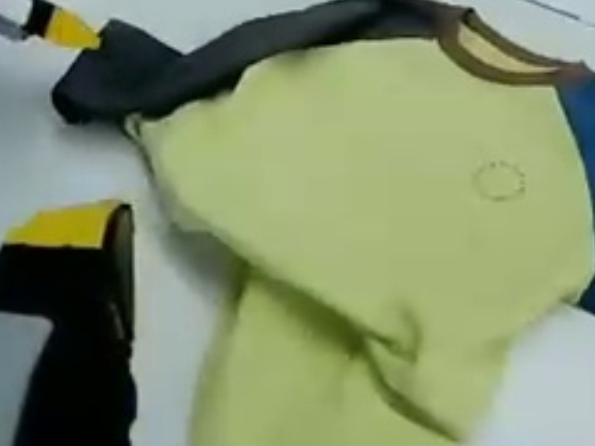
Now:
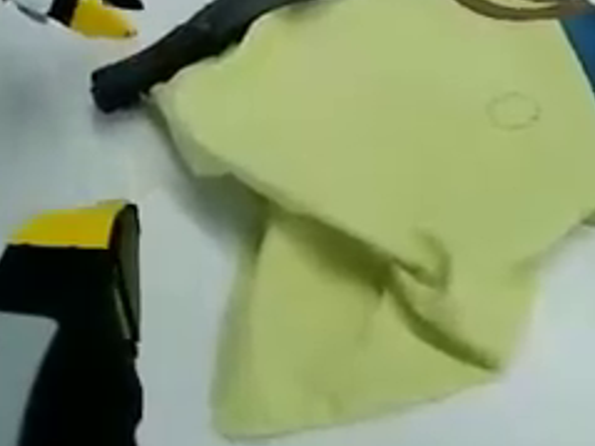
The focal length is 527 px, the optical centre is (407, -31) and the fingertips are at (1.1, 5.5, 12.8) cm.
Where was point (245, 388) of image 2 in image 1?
[217, 439]
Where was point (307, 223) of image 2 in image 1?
[284, 288]
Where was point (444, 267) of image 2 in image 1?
[416, 340]
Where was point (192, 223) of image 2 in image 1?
[175, 273]
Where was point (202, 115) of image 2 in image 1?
[187, 169]
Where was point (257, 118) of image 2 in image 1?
[243, 175]
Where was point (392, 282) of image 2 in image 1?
[365, 351]
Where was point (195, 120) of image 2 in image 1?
[179, 174]
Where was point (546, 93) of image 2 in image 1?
[534, 164]
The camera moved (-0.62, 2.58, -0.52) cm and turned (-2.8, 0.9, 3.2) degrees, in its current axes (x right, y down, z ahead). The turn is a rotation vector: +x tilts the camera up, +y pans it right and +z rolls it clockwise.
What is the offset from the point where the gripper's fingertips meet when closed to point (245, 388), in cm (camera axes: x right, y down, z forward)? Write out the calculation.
Same point in image 1: (217, 439)
Lens distortion: too large to triangulate
Depth ≈ 16.9 cm
Right of the camera ≈ -7.2 cm
Down from the camera ≈ 18.4 cm
From the fingertips = (right, down, depth) − fingertips = (-7.2, 18.4, 16.9) − (1.1, 5.5, 12.8) = (-8.3, 12.9, 4.1) cm
Would closing now pinch that exact spot? no
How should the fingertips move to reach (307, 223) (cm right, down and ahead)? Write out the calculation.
Same point in image 1: (284, 288)
Lens distortion: too large to triangulate
Depth ≈ 23.8 cm
Right of the camera ≈ -5.0 cm
Down from the camera ≈ 12.6 cm
From the fingertips = (right, down, depth) − fingertips = (-5.0, 12.6, 23.8) − (1.1, 5.5, 12.8) = (-6.1, 7.1, 11.0) cm
Would closing now pinch that exact spot? no
